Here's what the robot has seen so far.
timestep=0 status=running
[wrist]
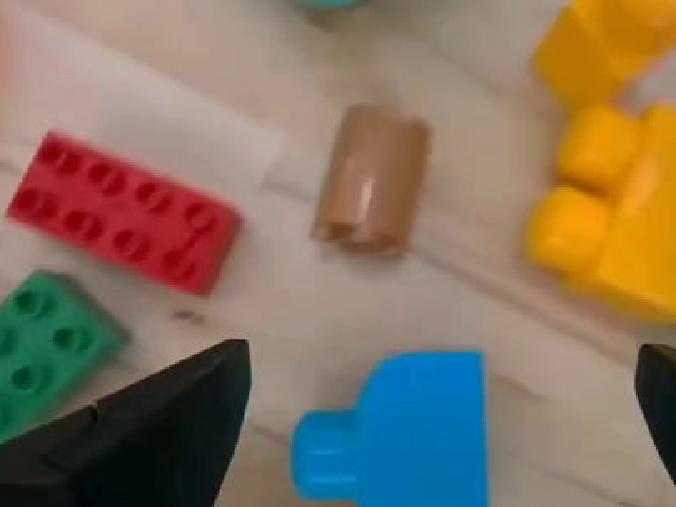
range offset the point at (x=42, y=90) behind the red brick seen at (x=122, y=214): 2.9 cm
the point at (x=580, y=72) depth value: 18.2 cm
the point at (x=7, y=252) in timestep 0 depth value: 20.2 cm
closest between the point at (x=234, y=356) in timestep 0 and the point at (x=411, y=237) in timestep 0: the point at (x=234, y=356) in timestep 0
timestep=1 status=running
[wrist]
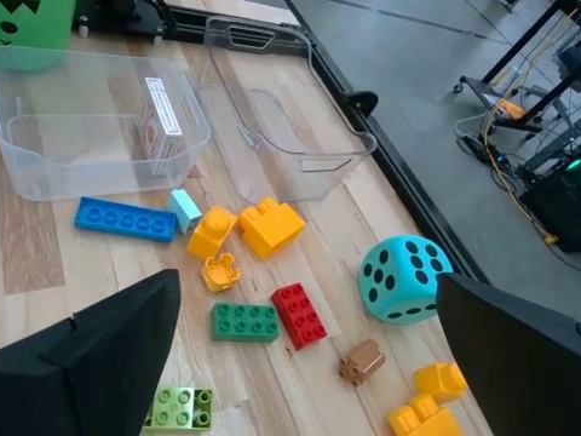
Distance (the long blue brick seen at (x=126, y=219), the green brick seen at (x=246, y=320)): 16.1 cm
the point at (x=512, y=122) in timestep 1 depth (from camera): 339.4 cm
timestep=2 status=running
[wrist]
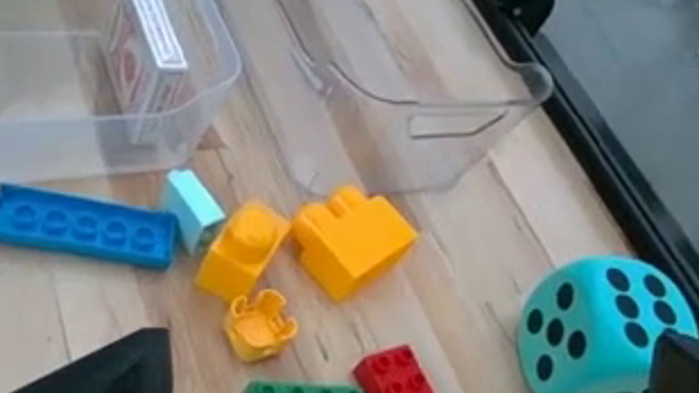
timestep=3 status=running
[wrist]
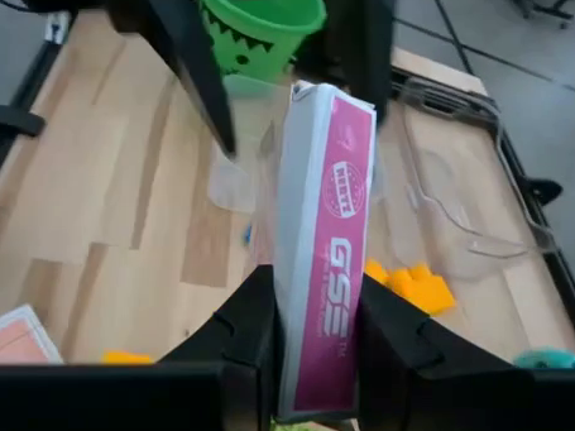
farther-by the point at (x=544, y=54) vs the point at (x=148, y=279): 352.2 cm
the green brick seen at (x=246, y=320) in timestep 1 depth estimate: 38.5 cm
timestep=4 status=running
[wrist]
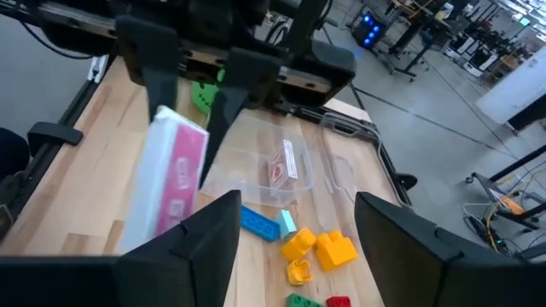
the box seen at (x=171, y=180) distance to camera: 9.6 cm
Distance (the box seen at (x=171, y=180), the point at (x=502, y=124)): 723.3 cm
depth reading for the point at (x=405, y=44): 499.9 cm
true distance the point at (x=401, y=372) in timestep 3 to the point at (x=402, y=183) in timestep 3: 57.3 cm
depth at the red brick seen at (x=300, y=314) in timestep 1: 41.4 cm
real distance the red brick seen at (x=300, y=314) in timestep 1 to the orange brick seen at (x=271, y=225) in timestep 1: 10.6 cm
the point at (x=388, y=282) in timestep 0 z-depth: 19.6 cm
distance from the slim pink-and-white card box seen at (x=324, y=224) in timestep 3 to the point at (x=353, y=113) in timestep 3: 2.6 cm
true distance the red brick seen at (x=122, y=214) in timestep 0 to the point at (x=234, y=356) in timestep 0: 10.0 cm
